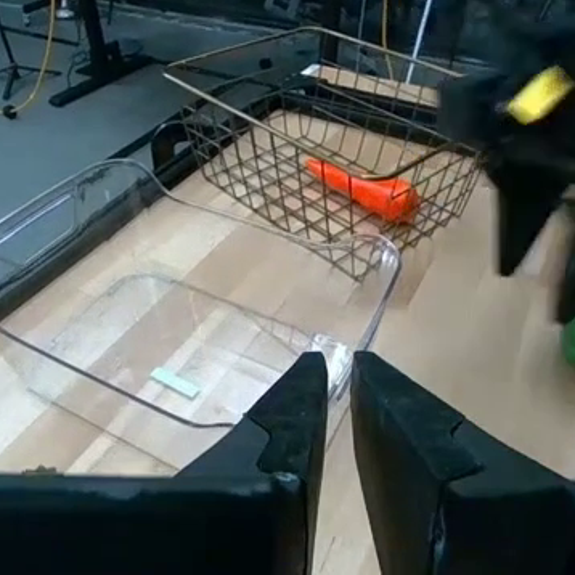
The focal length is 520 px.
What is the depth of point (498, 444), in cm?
6.8
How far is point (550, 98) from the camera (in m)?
0.253
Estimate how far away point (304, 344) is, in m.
0.415
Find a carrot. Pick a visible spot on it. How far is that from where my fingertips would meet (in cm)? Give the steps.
Where the fingertips would meet: at (335, 381), depth ≈ 11.0 cm
Carrot: at (363, 188), depth ≈ 52.3 cm
Forward = object depth - fingertip depth = 52.3 - 11.0 = 41.3 cm
Right of the fingertips ≈ 6.6 cm
Down from the fingertips ≈ -12.1 cm
Distance = sqrt(forward^2 + right^2 + down^2) = sqrt(41.3^2 + 6.6^2 + (-12.1)^2) = 43.5 cm
